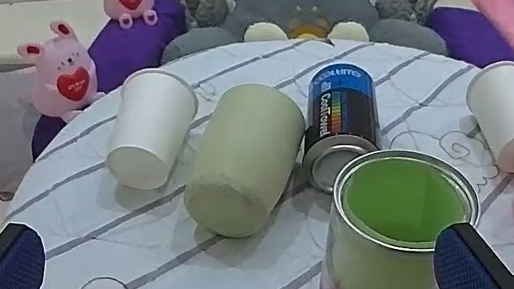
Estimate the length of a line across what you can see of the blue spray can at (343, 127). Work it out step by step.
Actual size: about 5.6 cm
Edge pixels: (307, 125), (379, 130)
Size in the image = sqrt((379 - 307)^2 + (130 - 125)^2) = 72 px
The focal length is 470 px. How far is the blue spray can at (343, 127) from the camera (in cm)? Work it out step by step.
Depth = focal length * actual size / size in the image = 470 * 5.6 / 72 = 36.6 cm
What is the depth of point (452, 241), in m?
0.098
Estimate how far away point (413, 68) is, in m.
0.525
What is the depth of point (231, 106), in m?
0.361
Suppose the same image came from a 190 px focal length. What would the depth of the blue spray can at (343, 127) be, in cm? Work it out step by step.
Depth = focal length * actual size / size in the image = 190 * 5.6 / 72 = 14.8 cm
